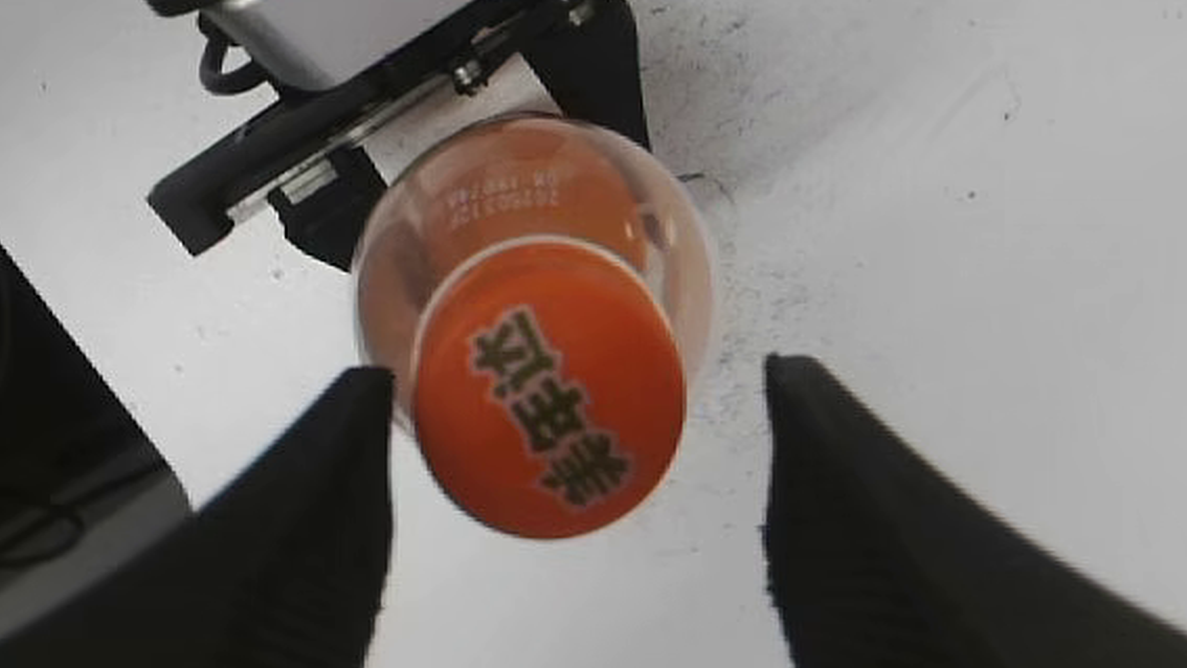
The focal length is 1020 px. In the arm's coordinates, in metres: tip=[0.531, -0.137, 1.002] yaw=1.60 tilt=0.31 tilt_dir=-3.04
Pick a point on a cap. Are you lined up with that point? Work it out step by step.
Cap: pixel (547, 403)
Where the gripper would land: (582, 447)
Error right in the image ≈ -0.004 m
Error up in the image ≈ 0.009 m
Image right, in the arm's axes = (cos(yaw), sin(yaw)) = (cos(1.60), sin(1.60)) = (-0.029, 1.000)
Image up, in the arm's axes = (-sin(yaw), cos(yaw)) = (-1.000, -0.029)
Move = error right * image right + error up * image up = -0.004 * (-0.029, 1.000) + 0.009 * (-1.000, -0.029) = (-0.009, -0.004) m
Target = tip + move = (0.531, -0.137) + (-0.009, -0.004) = (0.522, -0.141) m
Distance to move = sqrt((-0.009)^2 + (-0.004)^2) = 0.010 m
Lined up (within 0.02 m)? 0.010 < 0.02, so yes
